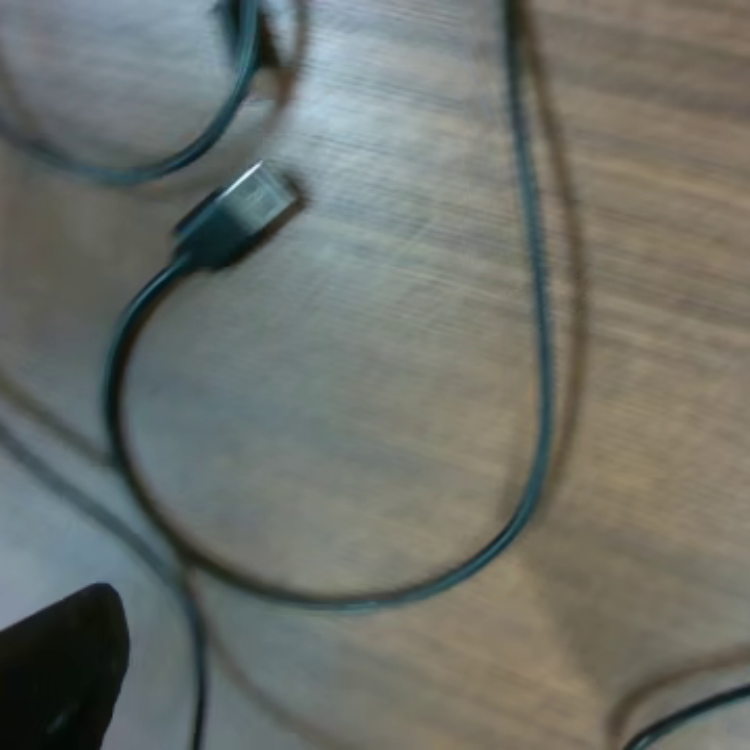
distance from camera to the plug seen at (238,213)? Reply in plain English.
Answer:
Looks like 166 millimetres.
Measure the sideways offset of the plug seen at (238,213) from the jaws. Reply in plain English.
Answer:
Should be 54 millimetres left.
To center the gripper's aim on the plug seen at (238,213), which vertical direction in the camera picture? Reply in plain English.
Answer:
Looks like up.
